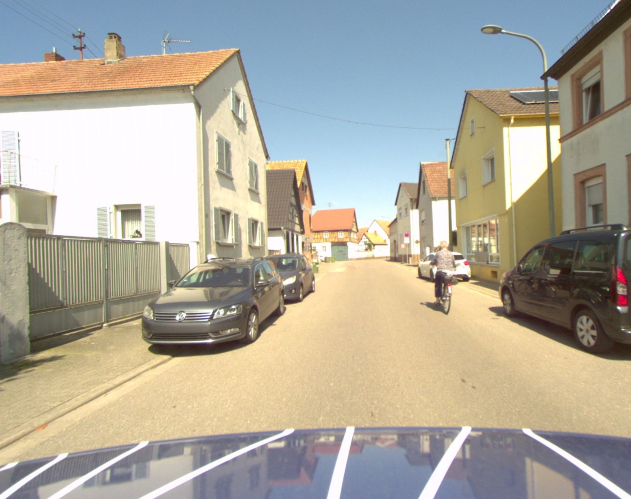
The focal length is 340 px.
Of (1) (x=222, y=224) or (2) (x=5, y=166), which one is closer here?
(2) (x=5, y=166)

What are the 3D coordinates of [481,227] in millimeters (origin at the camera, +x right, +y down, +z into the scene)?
(8380, -1084, 16316)

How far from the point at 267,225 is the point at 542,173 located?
12.6 meters

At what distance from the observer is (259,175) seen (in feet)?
56.6

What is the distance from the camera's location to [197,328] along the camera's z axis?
550 cm

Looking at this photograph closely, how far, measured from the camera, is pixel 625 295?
157 inches

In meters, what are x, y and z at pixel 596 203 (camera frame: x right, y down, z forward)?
(7.44, -1.21, 8.32)

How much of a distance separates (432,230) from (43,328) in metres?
26.4

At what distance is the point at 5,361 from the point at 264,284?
4098mm

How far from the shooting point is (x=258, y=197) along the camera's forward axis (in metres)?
16.9

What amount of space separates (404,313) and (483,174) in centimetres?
991

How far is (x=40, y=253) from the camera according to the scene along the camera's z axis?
21.0ft

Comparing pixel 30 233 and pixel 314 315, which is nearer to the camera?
pixel 314 315

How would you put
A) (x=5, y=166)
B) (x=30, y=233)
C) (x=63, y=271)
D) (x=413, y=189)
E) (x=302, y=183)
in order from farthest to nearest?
(x=413, y=189), (x=302, y=183), (x=30, y=233), (x=5, y=166), (x=63, y=271)

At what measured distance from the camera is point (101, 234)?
11627mm

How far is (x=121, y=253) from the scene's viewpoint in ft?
27.2

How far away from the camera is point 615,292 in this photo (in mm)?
4009

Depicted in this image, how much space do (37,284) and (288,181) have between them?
19.8m

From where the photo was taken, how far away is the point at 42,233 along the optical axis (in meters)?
11.7

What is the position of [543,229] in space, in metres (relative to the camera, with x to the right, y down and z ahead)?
(8.98, -0.78, 12.52)

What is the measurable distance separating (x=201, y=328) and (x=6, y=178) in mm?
10910

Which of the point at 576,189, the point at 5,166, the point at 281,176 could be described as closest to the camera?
the point at 576,189
